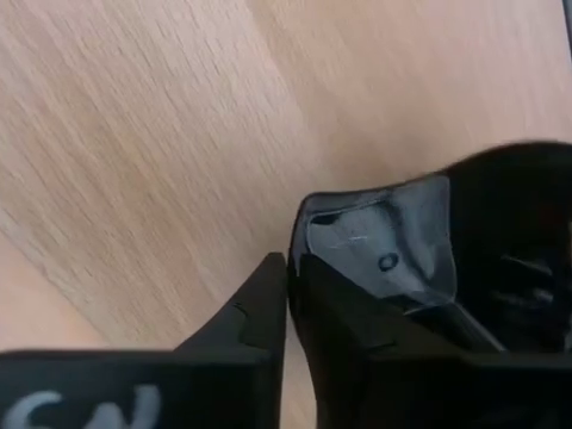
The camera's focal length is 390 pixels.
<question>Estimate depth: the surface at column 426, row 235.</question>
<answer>12.2 cm</answer>
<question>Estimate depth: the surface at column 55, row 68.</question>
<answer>9.3 cm</answer>
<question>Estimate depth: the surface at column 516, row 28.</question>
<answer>14.3 cm</answer>
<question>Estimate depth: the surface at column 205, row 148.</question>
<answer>11.4 cm</answer>
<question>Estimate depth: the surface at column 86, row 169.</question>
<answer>10.2 cm</answer>
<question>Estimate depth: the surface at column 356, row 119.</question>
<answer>13.0 cm</answer>
